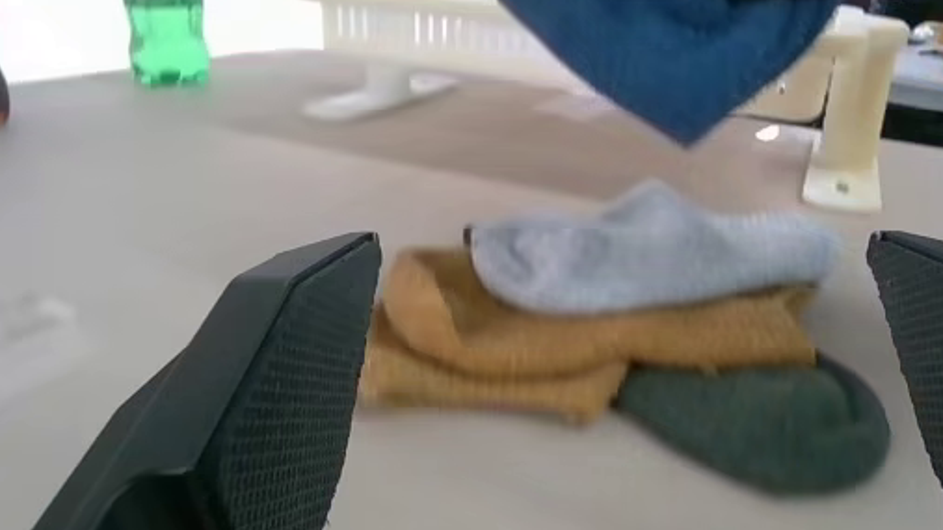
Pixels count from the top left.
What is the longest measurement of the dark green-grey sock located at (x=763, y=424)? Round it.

Maybe 7 centimeters.

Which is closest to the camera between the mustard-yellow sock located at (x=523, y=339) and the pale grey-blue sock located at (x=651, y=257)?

The mustard-yellow sock is in front.

